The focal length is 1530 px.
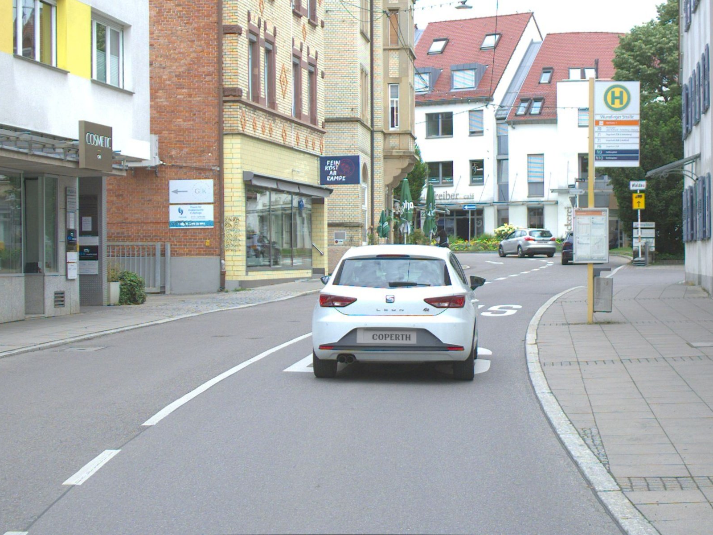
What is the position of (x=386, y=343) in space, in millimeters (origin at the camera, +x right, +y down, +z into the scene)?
(296, 765, 15350)

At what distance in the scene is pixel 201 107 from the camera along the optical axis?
39.9m

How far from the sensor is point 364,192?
5538cm

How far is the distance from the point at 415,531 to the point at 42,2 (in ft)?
73.1

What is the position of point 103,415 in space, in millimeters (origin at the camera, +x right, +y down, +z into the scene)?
(-2183, 1268, 13133)

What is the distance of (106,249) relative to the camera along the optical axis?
107 ft

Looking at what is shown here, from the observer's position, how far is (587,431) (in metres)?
12.3

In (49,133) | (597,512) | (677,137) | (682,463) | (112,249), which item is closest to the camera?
(597,512)

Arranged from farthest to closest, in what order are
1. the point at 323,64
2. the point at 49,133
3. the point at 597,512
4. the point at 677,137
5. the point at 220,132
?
the point at 677,137
the point at 323,64
the point at 220,132
the point at 49,133
the point at 597,512

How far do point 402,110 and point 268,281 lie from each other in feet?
70.0

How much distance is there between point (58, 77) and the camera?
27.1 m

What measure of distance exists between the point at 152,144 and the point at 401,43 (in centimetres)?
2997

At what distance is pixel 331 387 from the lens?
1567 centimetres

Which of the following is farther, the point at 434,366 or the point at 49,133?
the point at 49,133

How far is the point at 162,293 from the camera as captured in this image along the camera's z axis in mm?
34425

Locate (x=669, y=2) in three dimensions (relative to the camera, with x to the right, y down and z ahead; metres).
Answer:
(15.71, -13.18, 76.68)

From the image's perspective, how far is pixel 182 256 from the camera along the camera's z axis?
39812 mm

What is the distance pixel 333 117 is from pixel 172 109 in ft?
31.7

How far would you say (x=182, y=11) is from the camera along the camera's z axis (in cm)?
3998

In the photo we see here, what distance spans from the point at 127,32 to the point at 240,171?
329 inches

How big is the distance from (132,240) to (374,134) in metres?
17.4

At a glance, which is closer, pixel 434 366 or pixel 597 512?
pixel 597 512

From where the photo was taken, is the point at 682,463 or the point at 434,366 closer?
the point at 682,463
